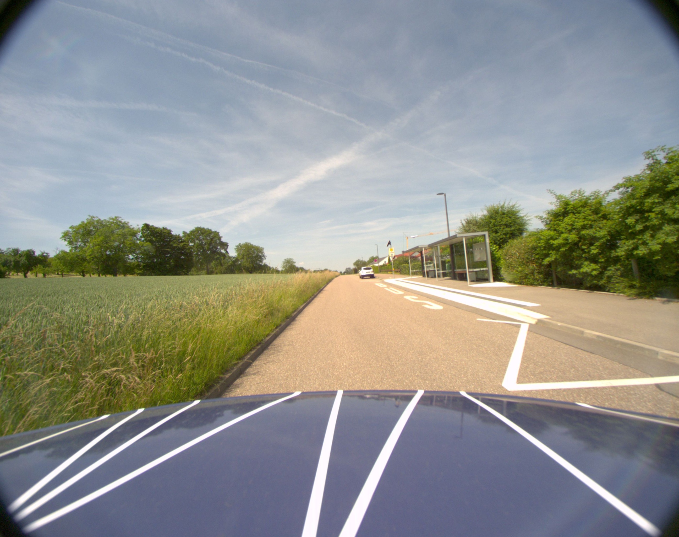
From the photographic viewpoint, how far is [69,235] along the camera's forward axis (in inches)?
1917

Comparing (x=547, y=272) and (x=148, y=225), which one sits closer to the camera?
(x=547, y=272)

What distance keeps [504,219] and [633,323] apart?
1012cm

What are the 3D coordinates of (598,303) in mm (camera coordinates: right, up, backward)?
(7015, -884, -6482)

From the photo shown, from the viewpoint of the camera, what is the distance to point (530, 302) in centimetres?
727

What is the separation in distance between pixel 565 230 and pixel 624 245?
55.8 inches

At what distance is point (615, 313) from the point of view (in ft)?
18.0

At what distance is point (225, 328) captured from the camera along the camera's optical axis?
4145 millimetres

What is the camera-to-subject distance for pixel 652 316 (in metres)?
5.12

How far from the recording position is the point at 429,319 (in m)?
7.05

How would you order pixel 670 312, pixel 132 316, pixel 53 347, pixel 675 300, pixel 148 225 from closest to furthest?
pixel 53 347 → pixel 132 316 → pixel 670 312 → pixel 675 300 → pixel 148 225

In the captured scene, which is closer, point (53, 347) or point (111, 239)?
point (53, 347)

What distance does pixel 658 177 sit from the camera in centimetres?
523

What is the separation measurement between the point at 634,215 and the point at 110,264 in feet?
244

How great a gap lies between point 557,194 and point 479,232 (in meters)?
5.69

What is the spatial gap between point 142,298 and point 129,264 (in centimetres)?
6869

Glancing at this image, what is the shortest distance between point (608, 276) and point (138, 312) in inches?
477

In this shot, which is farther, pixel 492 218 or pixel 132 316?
pixel 492 218

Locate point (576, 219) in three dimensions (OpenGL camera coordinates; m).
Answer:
(7.66, 1.68, -7.76)

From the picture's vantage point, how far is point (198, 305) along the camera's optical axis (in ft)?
20.3

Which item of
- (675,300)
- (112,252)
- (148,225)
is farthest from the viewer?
(148,225)

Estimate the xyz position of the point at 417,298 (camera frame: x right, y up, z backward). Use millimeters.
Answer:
(3674, -1291, -11382)

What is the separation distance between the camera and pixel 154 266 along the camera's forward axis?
56.1 meters
